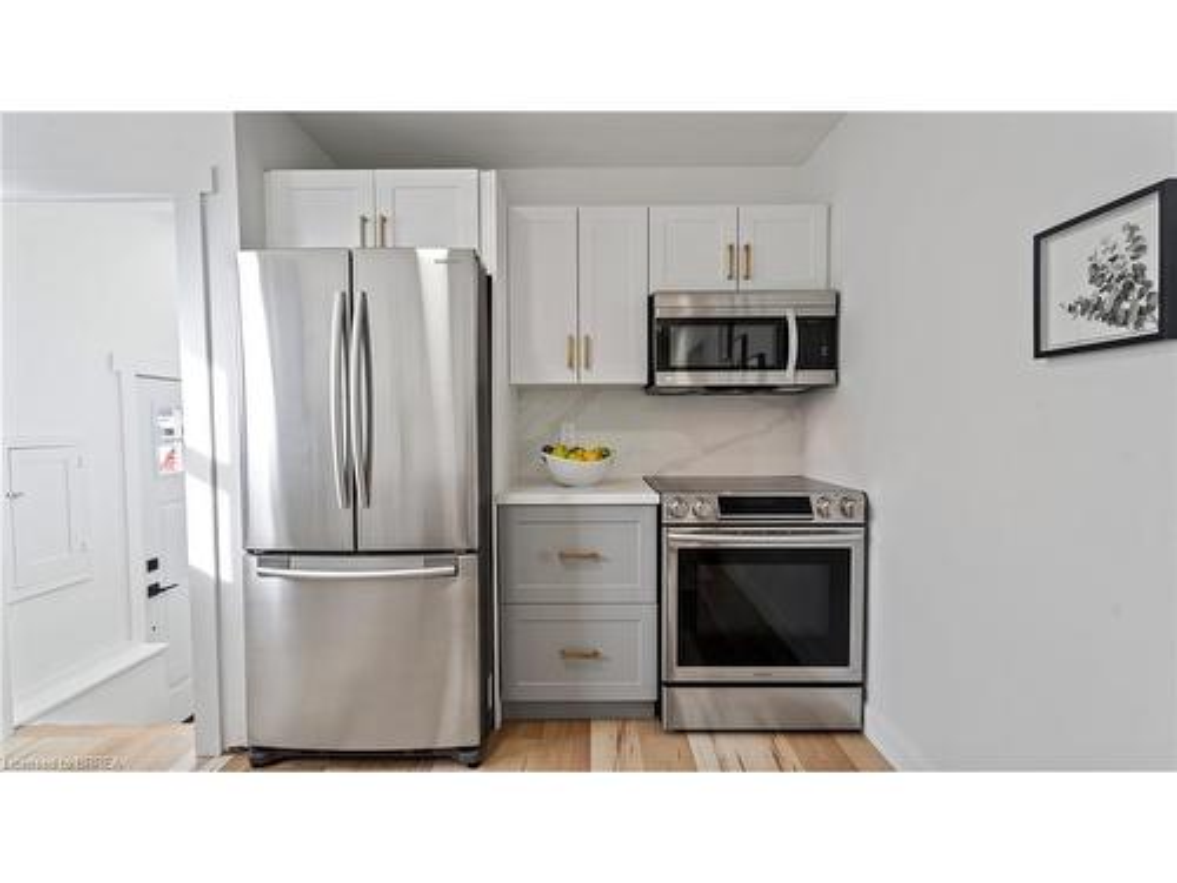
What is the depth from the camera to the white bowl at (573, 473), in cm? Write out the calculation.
Edges: (543, 463), (612, 467)
Real span parallel to the image plane ≈ 28.4 cm
Apparent span = √((612 − 543)² + (467 − 463)²) = 69 px
Focal length ≈ 630 px
Depth = focal length × real span ÷ apparent span = 630 × 28.4 ÷ 69 = 259.3 cm
